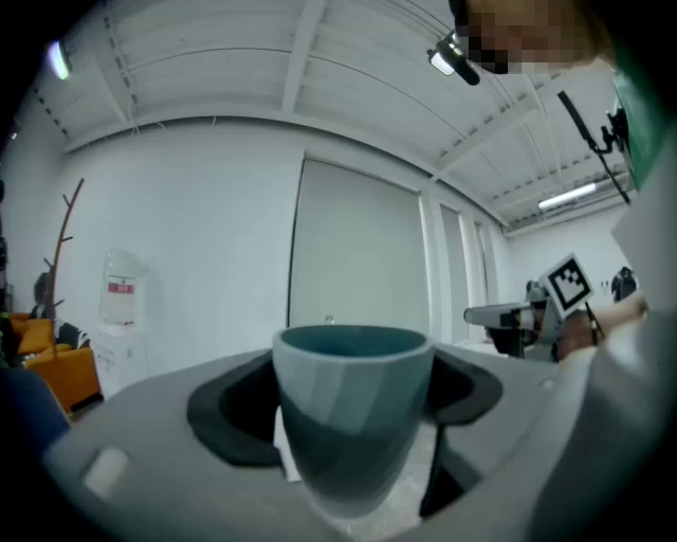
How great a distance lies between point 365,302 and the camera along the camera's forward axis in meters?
1.500

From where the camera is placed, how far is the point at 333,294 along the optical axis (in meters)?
1.398

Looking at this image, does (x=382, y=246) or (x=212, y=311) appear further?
(x=382, y=246)

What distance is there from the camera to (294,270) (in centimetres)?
130.6

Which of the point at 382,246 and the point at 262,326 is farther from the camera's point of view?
the point at 382,246

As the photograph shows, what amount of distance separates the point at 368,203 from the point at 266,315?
152.1cm

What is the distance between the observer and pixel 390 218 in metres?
1.803

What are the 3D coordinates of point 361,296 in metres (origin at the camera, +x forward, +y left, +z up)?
(1.494, -0.181, -0.259)

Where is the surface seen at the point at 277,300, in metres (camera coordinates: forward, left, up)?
(1.101, 0.468, -0.221)

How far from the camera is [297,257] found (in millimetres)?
1335

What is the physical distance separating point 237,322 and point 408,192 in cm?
245.9

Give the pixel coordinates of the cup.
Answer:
(353, 408)

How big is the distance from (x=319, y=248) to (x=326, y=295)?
1.411ft

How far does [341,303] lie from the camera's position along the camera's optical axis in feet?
4.628

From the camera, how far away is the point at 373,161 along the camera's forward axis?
165.3 centimetres

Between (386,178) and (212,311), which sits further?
(386,178)

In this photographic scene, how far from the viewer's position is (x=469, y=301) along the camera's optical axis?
220.0 centimetres

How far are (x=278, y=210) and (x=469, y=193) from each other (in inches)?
111.24
